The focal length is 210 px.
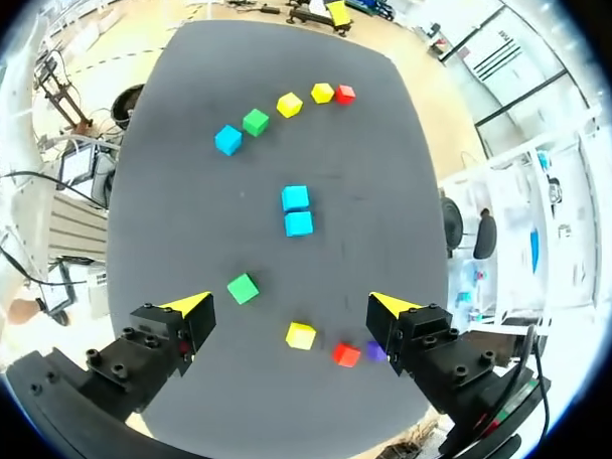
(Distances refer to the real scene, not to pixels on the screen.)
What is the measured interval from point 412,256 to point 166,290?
1.430 feet

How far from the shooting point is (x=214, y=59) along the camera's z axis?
31.2cm

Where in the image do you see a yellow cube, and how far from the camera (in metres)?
[300, 335], 0.268 metres

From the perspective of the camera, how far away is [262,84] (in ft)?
1.107

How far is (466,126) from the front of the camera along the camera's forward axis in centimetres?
204.4

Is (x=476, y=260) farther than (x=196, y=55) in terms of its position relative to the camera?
Yes

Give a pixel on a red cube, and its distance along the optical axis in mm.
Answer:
(344, 354), 287 mm

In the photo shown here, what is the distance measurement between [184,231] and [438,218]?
1.687 feet

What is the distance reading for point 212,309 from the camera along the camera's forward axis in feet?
0.345

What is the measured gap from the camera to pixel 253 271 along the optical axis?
0.291 metres

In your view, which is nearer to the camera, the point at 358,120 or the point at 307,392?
the point at 307,392

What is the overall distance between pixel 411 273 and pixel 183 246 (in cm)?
40.5

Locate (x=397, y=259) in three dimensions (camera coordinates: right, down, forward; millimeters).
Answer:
(173, 57, 376)

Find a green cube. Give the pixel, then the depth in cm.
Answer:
(243,287), 25.5 cm

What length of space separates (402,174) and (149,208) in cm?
47.3

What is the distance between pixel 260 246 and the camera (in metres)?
0.299

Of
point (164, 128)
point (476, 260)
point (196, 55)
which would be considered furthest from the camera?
point (476, 260)

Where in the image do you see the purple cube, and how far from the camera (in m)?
(374, 350), 0.317 m

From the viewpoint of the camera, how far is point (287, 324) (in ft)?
0.969

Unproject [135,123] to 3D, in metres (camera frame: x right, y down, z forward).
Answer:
(-0.301, -0.186, 0.249)

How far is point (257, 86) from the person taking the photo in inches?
13.13
